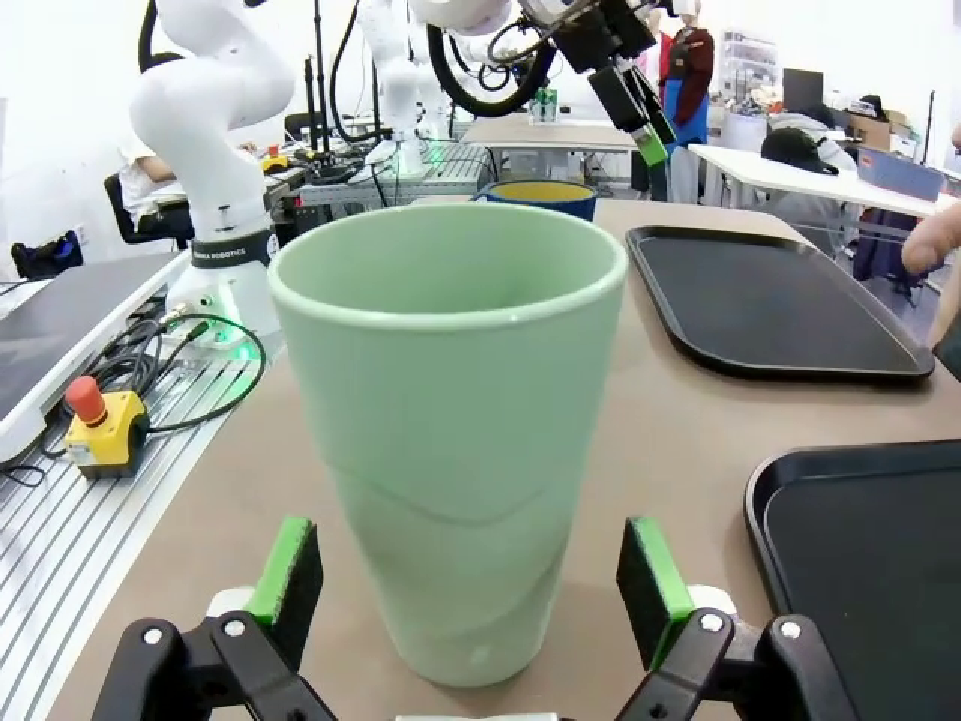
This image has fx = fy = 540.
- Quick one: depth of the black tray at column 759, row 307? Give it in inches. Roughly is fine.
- 18 in
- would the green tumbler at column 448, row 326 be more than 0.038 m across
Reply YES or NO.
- YES
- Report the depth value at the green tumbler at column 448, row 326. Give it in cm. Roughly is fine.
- 9 cm
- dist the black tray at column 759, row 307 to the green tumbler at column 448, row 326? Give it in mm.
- 464 mm
